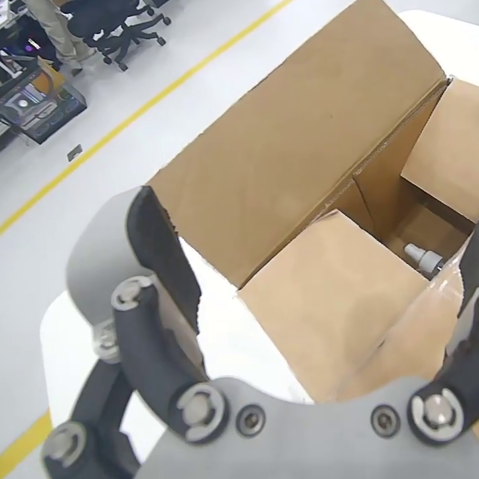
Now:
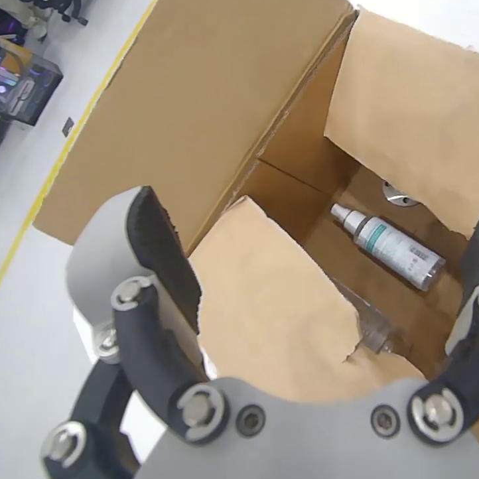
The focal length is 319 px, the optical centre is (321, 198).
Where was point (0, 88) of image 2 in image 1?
[22, 102]
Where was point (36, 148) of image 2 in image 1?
[33, 164]
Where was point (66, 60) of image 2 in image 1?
[93, 94]
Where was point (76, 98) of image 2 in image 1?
[92, 129]
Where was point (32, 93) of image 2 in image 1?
[51, 115]
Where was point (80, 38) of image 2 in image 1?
[114, 80]
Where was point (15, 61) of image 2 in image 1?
[47, 82]
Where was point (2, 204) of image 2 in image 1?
out of view
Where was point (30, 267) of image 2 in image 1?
out of view
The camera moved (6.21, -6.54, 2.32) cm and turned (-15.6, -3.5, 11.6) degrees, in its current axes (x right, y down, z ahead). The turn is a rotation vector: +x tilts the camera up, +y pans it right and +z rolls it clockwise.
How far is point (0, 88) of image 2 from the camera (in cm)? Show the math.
Match in image 1: (22, 102)
Lens distortion: too large to triangulate
Depth ≈ 211.1 cm
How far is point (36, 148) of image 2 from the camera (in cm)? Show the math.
Match in image 1: (33, 164)
Lens distortion: too large to triangulate
Depth ≈ 222.0 cm
